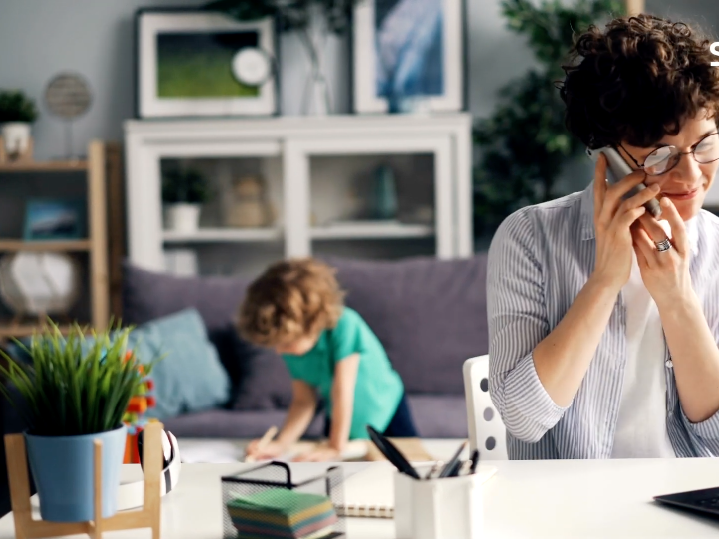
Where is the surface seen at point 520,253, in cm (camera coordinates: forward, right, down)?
(141, 25, -2)

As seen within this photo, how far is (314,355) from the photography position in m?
2.48

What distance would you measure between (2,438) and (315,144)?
1.61 meters

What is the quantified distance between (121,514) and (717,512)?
0.64m

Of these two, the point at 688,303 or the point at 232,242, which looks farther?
the point at 232,242

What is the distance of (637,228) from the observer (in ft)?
4.29

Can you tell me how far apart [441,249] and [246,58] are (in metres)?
1.10

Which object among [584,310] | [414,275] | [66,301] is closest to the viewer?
[584,310]

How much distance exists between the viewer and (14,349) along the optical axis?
3.07 meters

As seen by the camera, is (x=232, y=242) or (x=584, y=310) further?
(x=232, y=242)

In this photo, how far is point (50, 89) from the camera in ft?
12.7

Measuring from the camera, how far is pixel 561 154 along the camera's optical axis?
3.72m

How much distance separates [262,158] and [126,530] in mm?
2744

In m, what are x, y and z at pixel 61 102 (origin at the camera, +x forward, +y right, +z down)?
(3.87, -1.23, -0.69)

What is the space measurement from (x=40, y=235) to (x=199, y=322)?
106cm

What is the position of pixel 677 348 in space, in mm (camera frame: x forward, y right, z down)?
(1299, 447, 112)

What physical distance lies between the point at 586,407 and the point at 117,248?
2886 millimetres

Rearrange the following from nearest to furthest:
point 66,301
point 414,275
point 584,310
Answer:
point 584,310, point 414,275, point 66,301

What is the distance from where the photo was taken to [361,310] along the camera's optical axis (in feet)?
10.4

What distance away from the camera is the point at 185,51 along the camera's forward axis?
149 inches

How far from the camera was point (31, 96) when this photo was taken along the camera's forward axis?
4.03m

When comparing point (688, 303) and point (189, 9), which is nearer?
point (688, 303)

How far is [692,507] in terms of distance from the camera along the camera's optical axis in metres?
1.03
